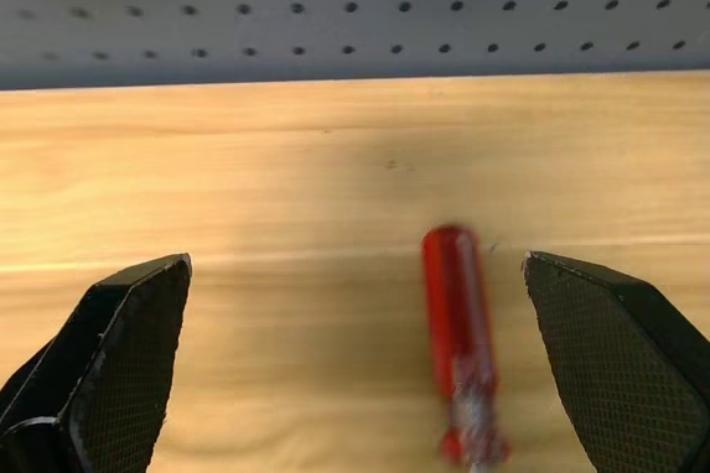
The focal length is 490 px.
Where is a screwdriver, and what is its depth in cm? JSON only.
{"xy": [466, 377], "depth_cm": 18.4}
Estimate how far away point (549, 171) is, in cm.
23.4
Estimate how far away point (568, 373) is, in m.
0.087
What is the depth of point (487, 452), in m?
0.174
